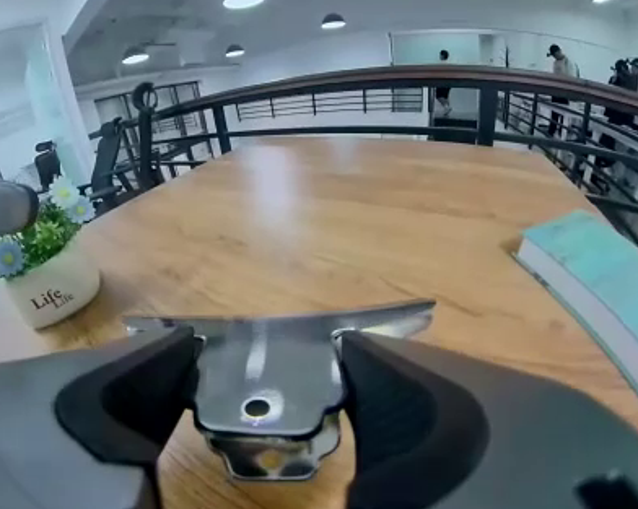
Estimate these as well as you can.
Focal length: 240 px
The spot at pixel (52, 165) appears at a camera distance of 1.972 metres.
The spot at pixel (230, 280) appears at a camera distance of 0.276 metres.
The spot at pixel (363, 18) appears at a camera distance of 3.788 metres.
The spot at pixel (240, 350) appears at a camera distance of 0.097 metres.
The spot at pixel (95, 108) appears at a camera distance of 3.068 metres.
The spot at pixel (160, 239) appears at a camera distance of 0.346 metres.
